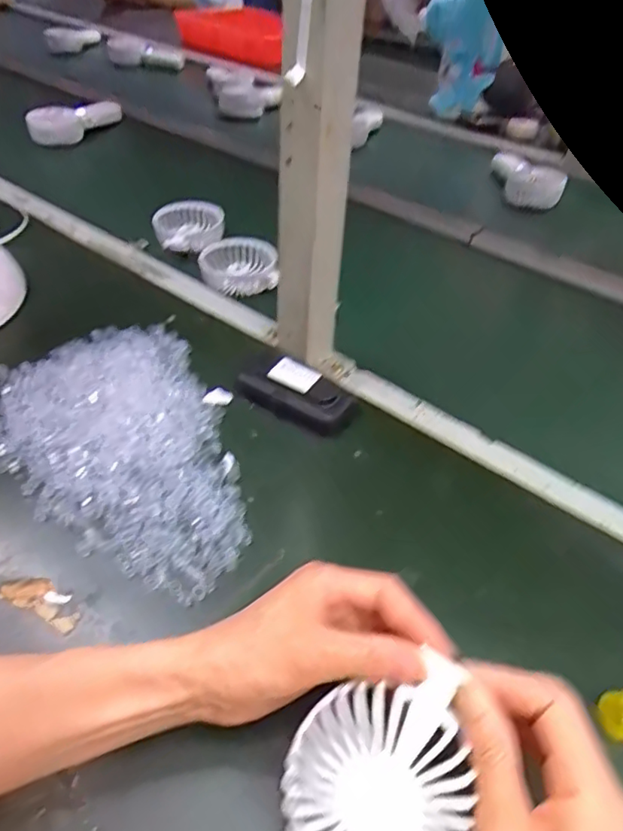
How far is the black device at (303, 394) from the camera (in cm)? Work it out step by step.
Opposite edges: (247, 365), (350, 423)
Real size ≈ 10.4 cm
Apparent size = √((350 - 247)² + (423 - 365)²) = 118 px
Focal length ≈ 570 px
Depth = focal length · real size / apparent size = 570 · 10.4 / 118 = 50.2 cm
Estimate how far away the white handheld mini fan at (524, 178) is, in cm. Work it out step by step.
Opposite edges: (490, 164), (565, 189)
Real size ≈ 13.3 cm
Apparent size = √((565 - 490)² + (189 - 164)²) = 79 px
Depth = focal length · real size / apparent size = 570 · 13.3 / 79 = 96.0 cm
